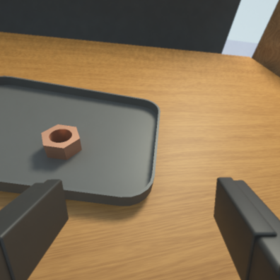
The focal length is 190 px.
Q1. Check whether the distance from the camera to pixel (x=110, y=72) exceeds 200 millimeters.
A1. Yes.

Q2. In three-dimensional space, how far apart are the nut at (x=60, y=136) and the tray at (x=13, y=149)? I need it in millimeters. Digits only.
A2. 43

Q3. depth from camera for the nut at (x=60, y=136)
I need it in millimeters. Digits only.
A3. 210

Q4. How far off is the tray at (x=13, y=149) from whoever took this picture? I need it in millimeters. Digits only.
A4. 201

